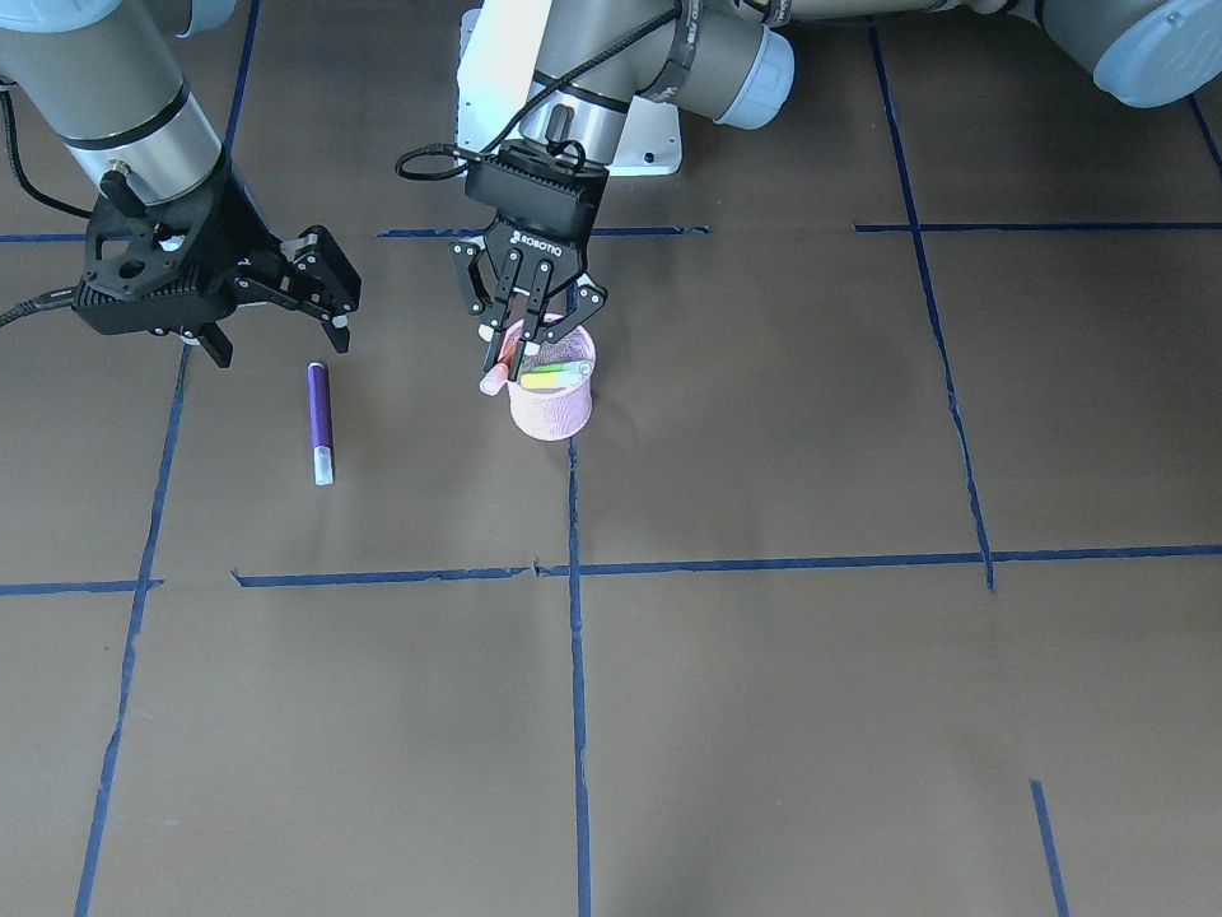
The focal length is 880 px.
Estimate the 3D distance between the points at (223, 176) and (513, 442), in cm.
40.5
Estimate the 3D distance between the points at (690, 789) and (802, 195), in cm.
67.4
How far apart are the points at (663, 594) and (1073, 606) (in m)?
0.394
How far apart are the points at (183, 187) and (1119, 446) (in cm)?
87.9
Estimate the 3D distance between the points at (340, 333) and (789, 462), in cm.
45.6
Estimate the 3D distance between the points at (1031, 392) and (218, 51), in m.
1.038
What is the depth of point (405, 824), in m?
0.738
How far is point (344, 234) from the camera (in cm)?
98.2
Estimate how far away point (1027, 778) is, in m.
0.776
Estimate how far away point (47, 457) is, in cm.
85.5
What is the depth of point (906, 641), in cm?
81.9
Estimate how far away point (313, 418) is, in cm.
87.9
